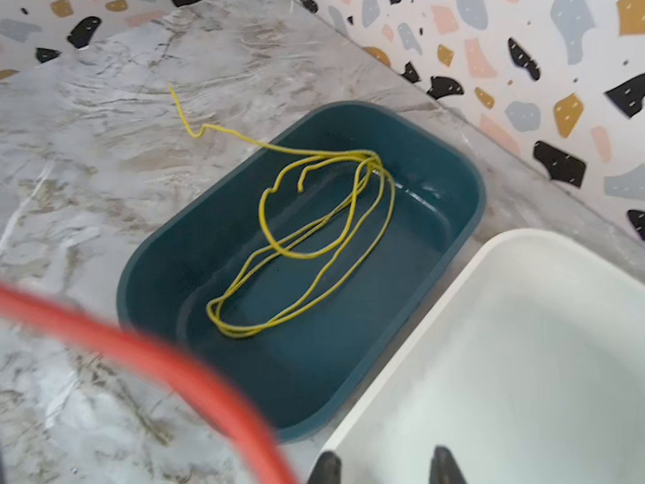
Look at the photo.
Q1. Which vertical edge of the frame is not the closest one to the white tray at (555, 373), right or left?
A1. left

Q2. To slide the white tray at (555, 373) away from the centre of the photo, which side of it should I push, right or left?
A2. left

